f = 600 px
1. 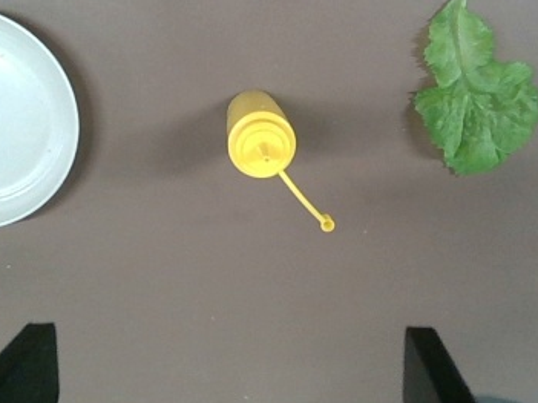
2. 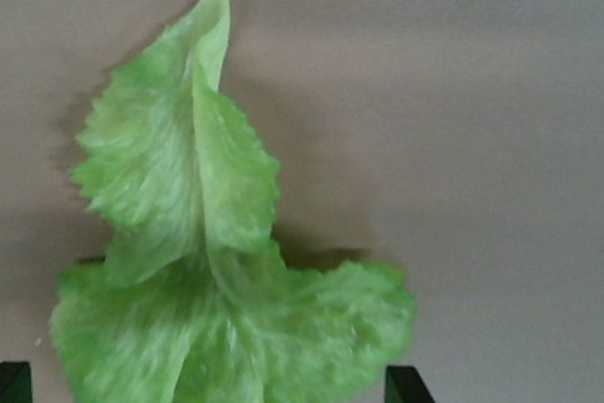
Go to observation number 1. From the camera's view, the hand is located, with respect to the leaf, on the left.
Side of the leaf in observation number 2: left.
